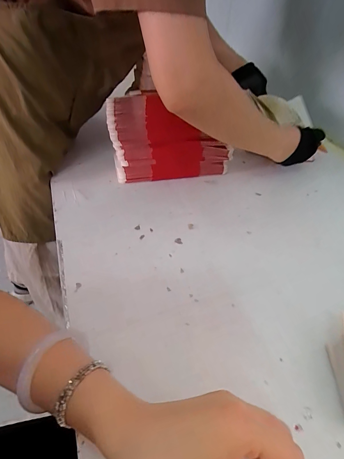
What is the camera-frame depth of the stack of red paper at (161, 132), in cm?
51.4
